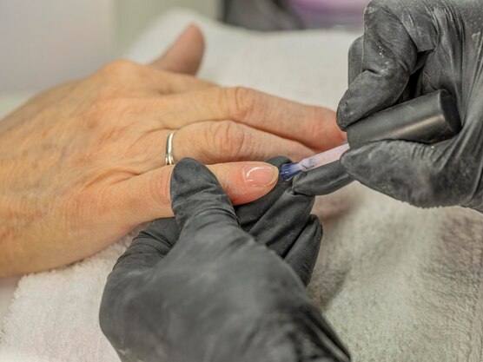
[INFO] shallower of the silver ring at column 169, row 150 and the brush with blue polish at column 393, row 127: the brush with blue polish
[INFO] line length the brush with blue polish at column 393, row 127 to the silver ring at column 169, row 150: 125 mm
